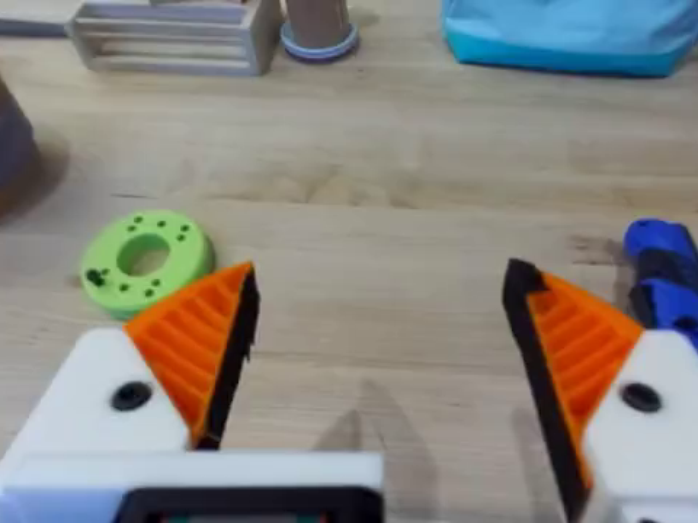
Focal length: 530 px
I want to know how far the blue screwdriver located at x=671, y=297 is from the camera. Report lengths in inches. 12.7 in
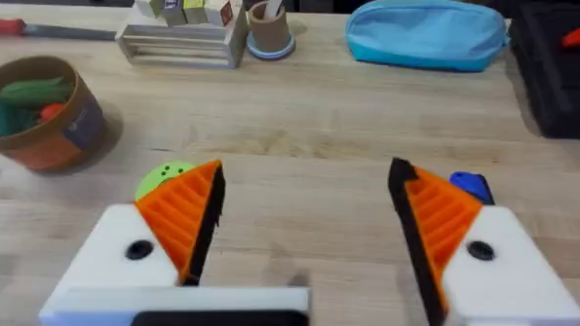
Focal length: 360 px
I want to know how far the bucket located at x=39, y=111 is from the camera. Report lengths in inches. 18.9 in
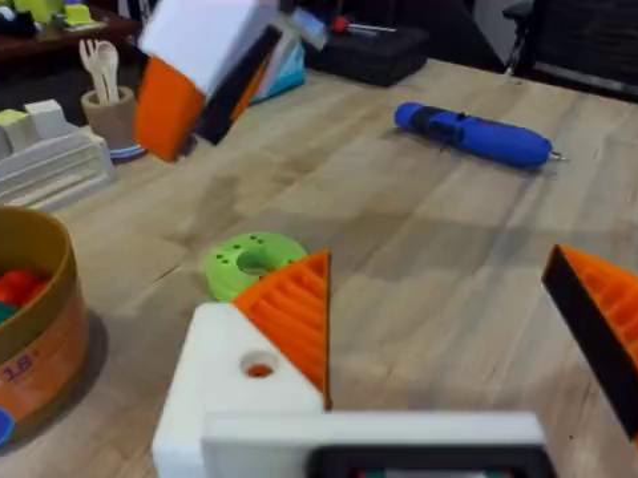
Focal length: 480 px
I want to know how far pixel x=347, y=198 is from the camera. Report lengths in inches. 21.0 in
